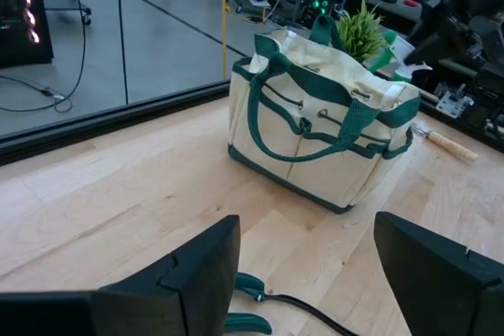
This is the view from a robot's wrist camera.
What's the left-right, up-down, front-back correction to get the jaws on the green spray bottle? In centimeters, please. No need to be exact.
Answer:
17 centimetres to the right, 7 centimetres up and 40 centimetres forward in the hand's frame.
